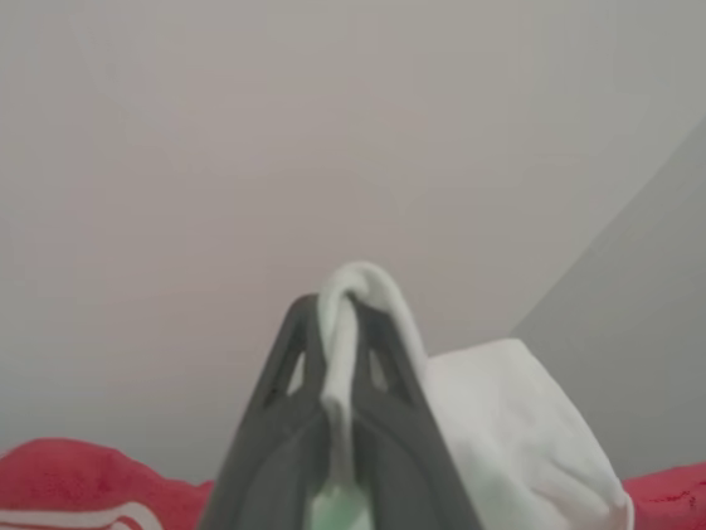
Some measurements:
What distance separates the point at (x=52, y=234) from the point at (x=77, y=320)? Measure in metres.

0.068 m

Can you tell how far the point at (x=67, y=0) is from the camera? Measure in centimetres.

29.3 cm

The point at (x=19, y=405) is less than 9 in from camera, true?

no

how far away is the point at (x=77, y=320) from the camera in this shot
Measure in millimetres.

409 mm

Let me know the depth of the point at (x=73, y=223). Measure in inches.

14.5 in

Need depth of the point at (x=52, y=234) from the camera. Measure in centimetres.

36.8 cm

